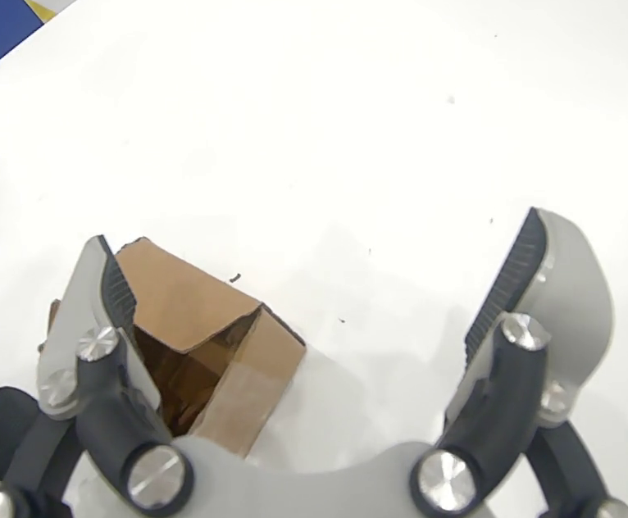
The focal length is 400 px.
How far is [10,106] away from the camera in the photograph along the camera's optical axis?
39.9 centimetres

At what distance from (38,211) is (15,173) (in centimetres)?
6.9

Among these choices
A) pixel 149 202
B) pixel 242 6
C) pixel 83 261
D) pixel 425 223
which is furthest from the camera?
pixel 242 6

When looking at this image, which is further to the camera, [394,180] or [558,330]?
[394,180]

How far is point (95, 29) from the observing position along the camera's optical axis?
0.432m

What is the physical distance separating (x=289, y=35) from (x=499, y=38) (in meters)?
0.186

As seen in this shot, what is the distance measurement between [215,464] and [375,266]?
0.197 meters

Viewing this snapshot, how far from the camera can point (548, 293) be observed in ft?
0.274

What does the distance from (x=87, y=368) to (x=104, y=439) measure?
1.7cm

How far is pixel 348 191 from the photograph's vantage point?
0.274 meters

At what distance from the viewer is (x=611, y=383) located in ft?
0.662

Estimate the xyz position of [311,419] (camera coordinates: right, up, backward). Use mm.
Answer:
(1, -84, -219)

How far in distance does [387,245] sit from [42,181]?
1.024ft

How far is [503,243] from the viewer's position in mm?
239

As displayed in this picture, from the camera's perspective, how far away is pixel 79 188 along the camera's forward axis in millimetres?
323

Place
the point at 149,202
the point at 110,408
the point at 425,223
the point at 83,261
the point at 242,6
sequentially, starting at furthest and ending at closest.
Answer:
the point at 242,6 → the point at 149,202 → the point at 425,223 → the point at 83,261 → the point at 110,408

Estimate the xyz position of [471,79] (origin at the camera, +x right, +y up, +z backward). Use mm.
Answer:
(128, 140, -295)

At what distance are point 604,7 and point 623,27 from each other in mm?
28

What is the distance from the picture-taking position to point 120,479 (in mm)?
63

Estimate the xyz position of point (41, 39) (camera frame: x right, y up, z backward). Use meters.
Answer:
(-0.348, 0.281, -0.449)

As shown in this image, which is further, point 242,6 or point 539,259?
point 242,6

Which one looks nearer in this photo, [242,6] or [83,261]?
[83,261]

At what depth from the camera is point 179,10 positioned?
0.413 metres
